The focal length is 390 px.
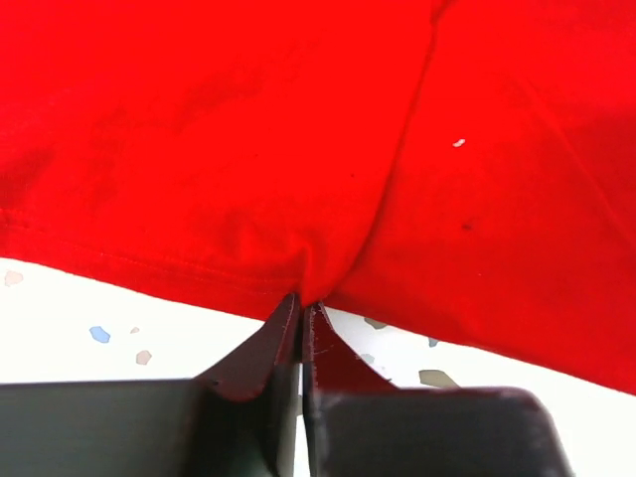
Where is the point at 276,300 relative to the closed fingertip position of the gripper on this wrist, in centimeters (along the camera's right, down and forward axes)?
(-1.0, -0.2, 0.1)

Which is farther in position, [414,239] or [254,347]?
[414,239]

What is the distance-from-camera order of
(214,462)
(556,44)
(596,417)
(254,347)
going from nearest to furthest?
(214,462), (254,347), (556,44), (596,417)

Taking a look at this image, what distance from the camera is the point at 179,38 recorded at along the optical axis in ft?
0.44

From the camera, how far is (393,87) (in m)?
0.13

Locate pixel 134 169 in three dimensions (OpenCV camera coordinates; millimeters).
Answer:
(-71, -27, 143)

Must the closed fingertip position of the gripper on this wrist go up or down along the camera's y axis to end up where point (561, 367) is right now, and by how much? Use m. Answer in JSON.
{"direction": "down", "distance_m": 0.023}

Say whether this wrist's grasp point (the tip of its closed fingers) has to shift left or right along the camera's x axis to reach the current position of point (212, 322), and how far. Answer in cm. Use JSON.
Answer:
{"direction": "left", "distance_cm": 3.7}

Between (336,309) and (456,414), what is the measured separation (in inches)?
4.64

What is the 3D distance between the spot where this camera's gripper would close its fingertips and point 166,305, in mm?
57

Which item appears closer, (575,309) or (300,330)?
(300,330)

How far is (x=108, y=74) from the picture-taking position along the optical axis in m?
0.14

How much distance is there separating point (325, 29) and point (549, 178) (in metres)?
0.09

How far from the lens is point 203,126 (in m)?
0.14

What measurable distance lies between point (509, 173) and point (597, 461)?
0.409 ft

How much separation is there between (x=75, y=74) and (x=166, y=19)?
4.0 cm

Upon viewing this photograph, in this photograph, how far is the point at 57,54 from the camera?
0.459 feet

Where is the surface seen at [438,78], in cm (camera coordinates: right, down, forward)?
(3.9, -5.6, 13.2)

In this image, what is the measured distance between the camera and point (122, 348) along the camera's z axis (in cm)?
16.2

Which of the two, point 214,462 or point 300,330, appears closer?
point 214,462

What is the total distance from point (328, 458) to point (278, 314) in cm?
9.2

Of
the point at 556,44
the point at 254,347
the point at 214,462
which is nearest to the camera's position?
the point at 214,462

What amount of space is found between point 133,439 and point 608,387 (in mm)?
174

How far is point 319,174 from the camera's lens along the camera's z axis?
13.9 centimetres

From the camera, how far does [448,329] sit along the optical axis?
146 mm

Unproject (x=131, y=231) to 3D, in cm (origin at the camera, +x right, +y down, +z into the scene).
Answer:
(-7.3, -0.4, 14.5)

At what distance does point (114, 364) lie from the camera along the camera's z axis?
164 mm
